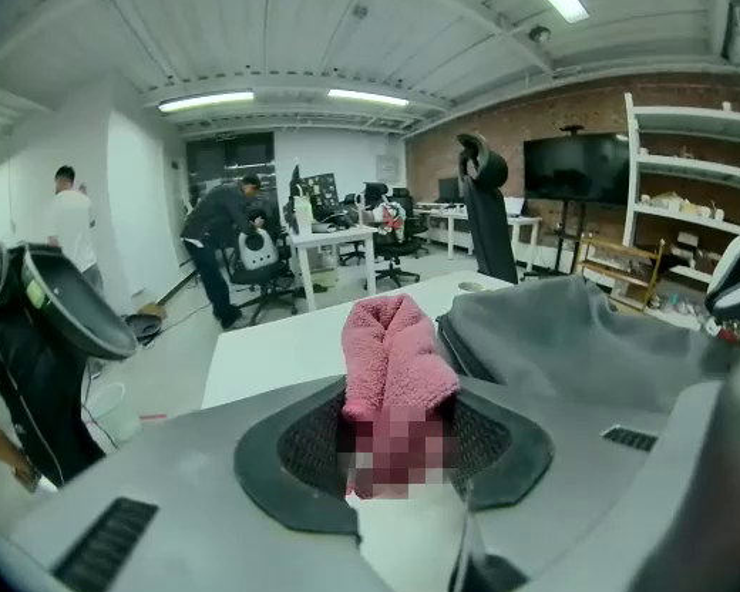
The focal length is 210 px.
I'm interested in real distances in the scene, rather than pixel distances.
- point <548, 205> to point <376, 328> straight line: 3.23 metres
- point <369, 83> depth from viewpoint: 2.36 metres
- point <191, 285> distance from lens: 2.94 metres
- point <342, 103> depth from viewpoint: 2.96 metres
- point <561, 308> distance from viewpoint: 0.18 metres
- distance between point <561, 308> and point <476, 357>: 0.15 metres
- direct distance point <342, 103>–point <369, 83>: 0.80 metres
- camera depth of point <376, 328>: 0.12 metres
